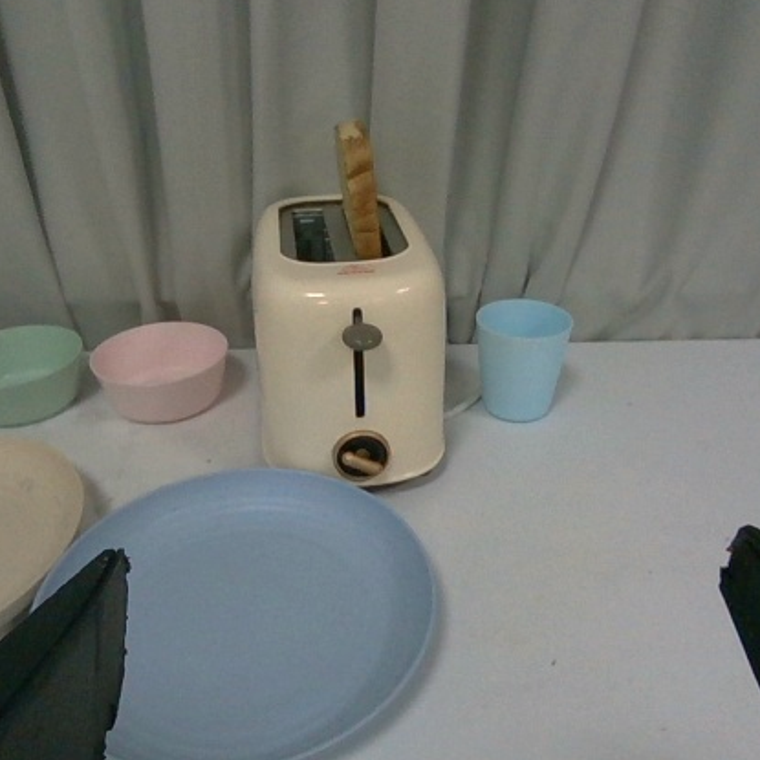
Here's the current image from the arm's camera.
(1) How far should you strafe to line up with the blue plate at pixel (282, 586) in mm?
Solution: 42 left
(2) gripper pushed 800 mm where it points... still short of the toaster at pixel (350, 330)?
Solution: nope
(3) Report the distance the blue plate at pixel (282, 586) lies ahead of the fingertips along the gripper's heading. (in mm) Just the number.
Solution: 249
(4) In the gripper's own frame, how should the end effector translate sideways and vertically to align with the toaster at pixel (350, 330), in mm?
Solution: 1 left, then 125 down
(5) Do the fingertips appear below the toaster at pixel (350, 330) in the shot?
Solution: yep
